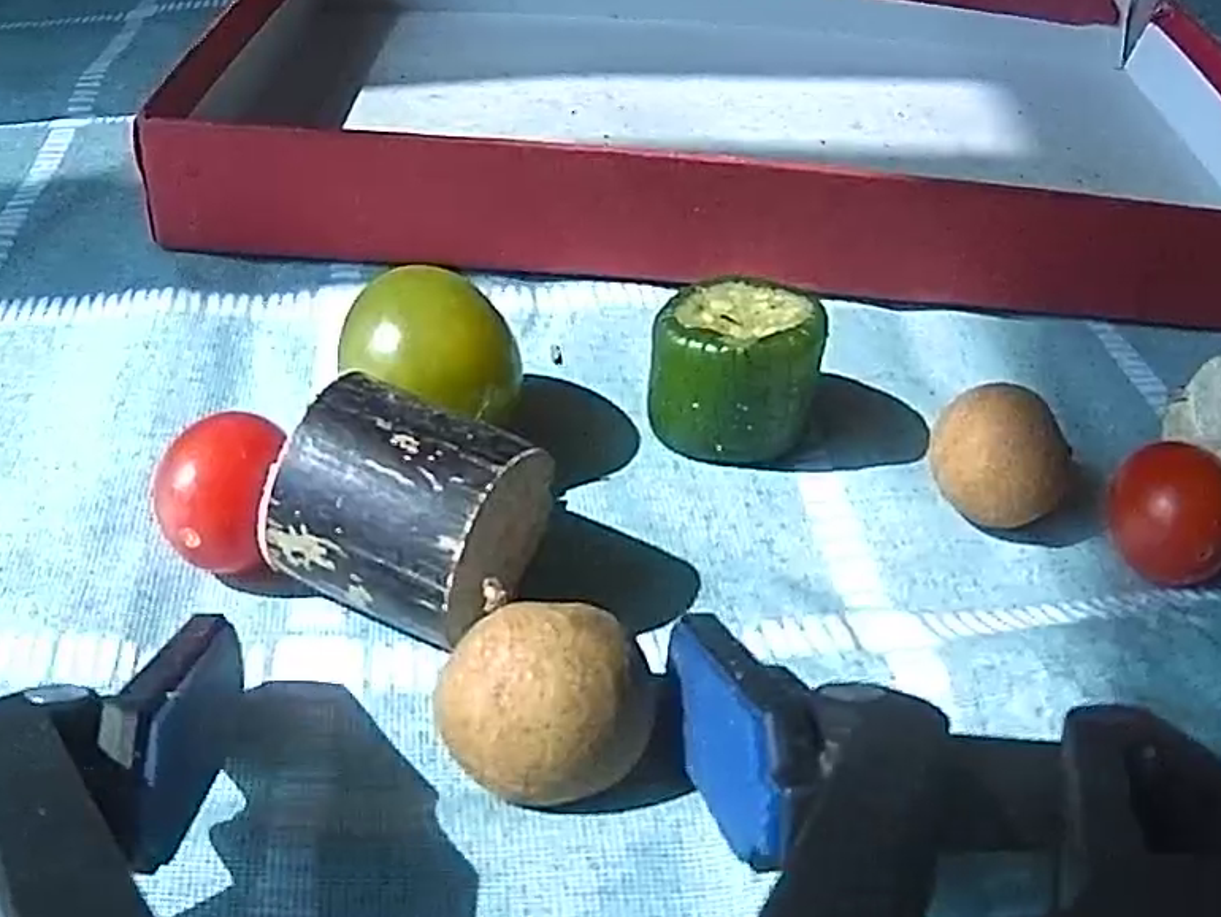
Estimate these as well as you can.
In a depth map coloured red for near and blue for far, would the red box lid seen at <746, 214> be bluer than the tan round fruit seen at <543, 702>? yes
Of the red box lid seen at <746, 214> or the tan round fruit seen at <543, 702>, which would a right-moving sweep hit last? the red box lid
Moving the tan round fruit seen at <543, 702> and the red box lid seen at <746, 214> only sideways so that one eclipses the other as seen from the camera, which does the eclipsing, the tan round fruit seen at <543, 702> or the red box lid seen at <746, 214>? the tan round fruit
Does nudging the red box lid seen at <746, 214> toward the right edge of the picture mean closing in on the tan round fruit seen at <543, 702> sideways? no
